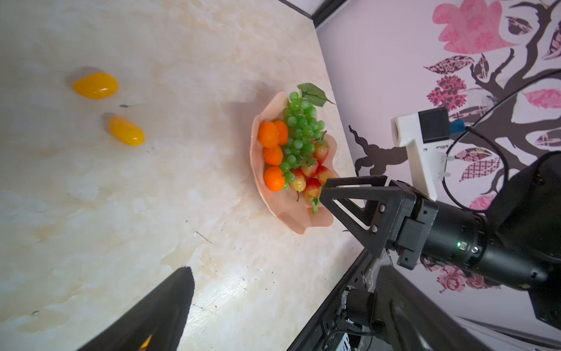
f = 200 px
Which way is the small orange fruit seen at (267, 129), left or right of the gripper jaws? Left
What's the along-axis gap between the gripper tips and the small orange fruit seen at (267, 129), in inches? About 10.1 in
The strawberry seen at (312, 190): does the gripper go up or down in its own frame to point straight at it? Down
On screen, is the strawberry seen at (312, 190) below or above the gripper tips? Above
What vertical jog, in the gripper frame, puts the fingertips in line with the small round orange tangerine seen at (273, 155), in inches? Down by 2.1 in
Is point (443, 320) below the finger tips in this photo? Yes
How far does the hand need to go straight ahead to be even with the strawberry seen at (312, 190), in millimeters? About 272 mm
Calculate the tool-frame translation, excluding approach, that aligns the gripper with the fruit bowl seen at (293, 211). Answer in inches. Right by 0.8 in and down by 5.9 in
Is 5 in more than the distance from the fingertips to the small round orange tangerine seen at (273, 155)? No
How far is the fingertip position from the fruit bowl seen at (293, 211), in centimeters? About 28.1 cm
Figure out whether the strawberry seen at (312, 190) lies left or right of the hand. Right
